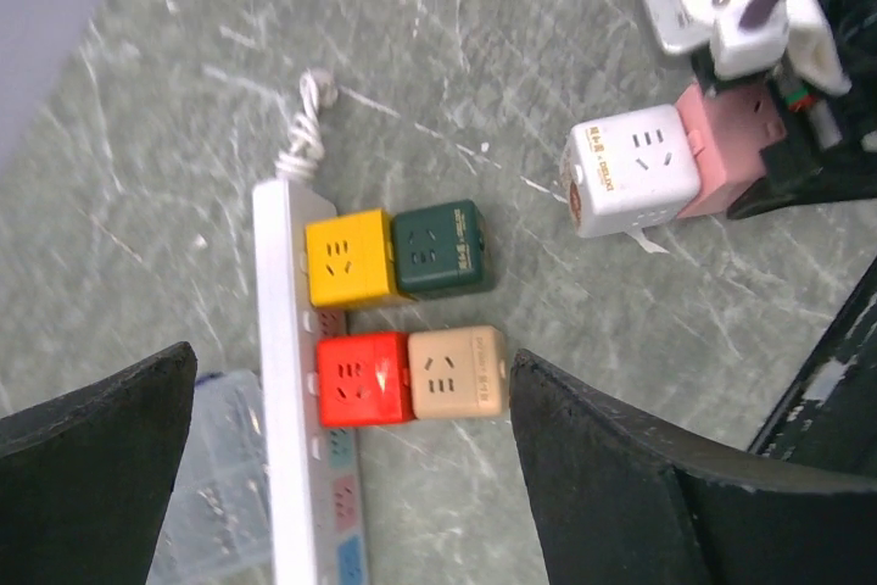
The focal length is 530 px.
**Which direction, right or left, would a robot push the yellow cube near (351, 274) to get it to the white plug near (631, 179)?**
right

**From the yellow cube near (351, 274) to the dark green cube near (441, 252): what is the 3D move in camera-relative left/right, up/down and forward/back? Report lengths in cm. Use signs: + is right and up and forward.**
[+6.0, +1.4, -1.0]

